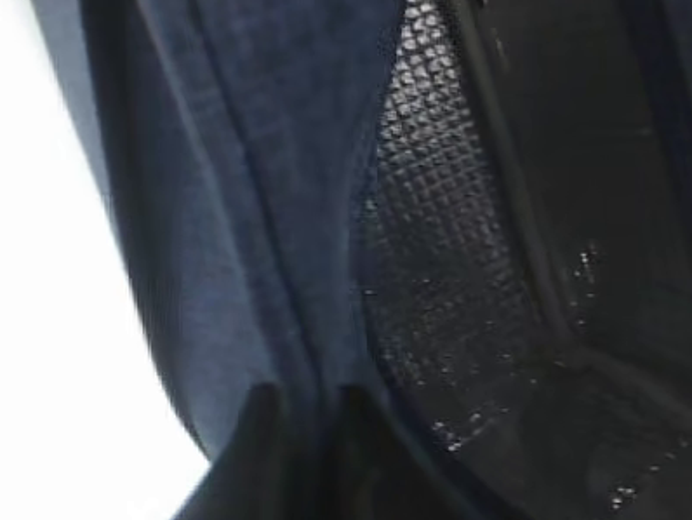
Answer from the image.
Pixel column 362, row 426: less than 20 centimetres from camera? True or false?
True

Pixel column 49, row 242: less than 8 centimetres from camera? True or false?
False

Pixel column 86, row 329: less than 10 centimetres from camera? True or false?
False

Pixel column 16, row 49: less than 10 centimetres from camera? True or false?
False

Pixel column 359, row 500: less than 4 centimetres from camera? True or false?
False

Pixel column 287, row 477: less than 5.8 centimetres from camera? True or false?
False

